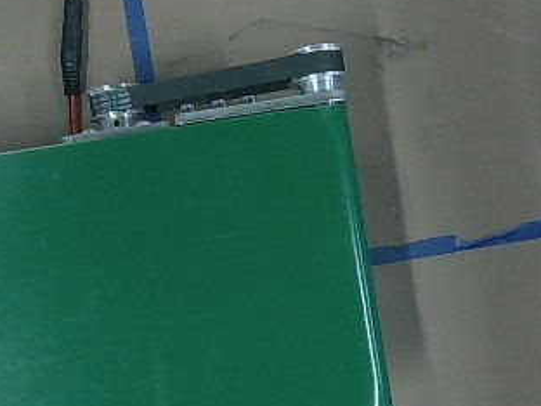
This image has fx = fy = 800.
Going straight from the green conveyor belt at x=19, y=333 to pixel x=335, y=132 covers 17.1 centimetres.
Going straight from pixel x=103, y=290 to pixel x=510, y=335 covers 23.1 centimetres.
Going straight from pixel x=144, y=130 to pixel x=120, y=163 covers 1.9 centimetres.
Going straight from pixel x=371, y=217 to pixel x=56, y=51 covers 19.1 centimetres.
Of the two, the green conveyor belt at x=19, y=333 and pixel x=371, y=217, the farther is pixel x=371, y=217.
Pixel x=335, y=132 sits 37.5 centimetres from the camera.
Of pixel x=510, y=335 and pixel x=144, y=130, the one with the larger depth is pixel x=510, y=335.
